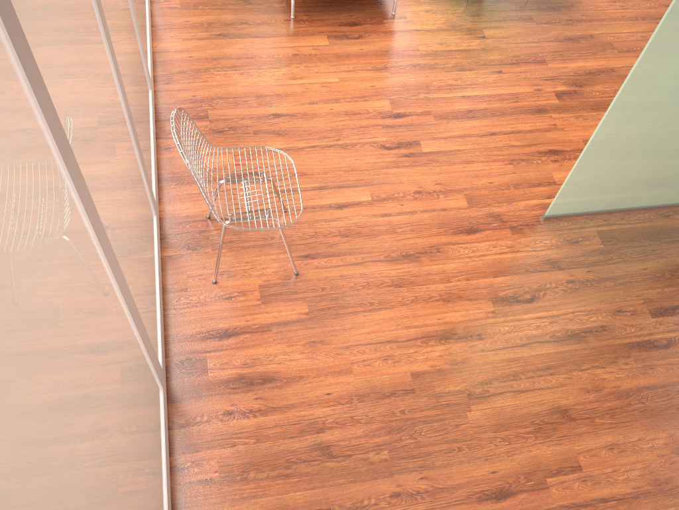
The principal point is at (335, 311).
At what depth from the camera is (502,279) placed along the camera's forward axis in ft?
10.8

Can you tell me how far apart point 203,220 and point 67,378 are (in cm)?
216

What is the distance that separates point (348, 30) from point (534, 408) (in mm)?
3073

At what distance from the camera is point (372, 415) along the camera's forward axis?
2.83 m

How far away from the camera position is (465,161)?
12.3 ft

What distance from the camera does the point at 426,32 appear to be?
4.41 meters

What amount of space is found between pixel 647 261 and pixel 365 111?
2.00m

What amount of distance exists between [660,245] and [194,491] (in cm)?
300

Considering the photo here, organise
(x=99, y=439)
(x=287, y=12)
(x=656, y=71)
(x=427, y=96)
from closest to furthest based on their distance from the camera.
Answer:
1. (x=99, y=439)
2. (x=656, y=71)
3. (x=427, y=96)
4. (x=287, y=12)

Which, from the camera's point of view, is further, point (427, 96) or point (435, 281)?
point (427, 96)

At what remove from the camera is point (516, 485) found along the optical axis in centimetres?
272

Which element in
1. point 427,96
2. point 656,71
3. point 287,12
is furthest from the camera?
point 287,12

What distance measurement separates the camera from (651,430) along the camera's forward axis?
291 cm

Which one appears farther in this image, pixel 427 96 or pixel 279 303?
pixel 427 96

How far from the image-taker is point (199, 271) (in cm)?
317

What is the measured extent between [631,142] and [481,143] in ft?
3.25

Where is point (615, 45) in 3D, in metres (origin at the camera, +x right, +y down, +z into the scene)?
(2.16, -2.06, 4.52)

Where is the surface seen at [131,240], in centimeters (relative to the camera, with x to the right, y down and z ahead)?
(-82, -29, 235)

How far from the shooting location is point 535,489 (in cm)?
272

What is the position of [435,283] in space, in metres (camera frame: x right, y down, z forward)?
(0.56, -0.16, 3.26)

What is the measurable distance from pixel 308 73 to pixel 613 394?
112 inches

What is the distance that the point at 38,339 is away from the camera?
1147 millimetres

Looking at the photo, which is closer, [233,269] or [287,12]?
[233,269]
